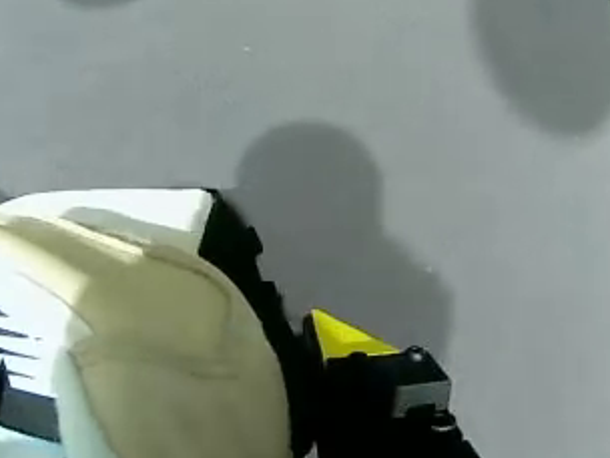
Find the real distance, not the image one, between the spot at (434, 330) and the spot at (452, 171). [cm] Around 8.5 centimeters.
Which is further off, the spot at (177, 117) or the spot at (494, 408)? The spot at (494, 408).
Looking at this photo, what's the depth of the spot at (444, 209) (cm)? Around 21.6 centimeters.
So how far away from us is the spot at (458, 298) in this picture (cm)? Around 21.9 centimeters.
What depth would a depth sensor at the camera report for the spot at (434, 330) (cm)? Around 21.8 centimeters.
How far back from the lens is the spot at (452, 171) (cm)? Around 21.5 centimeters.
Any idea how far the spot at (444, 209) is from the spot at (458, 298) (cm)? Around 4.9 centimeters.
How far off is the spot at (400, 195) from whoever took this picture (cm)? Around 21.2 centimeters.
